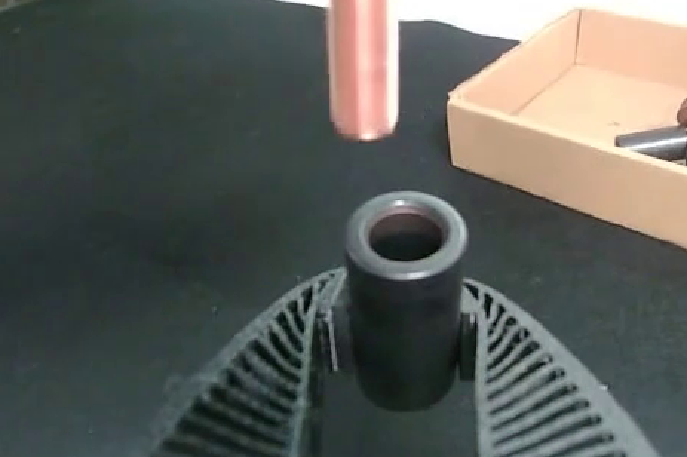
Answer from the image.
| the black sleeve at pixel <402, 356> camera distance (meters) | 0.114 |
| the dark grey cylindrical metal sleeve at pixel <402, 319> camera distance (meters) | 0.107 |
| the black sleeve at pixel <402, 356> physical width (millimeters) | 24 |
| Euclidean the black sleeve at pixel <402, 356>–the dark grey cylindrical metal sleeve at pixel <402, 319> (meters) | 0.010 |
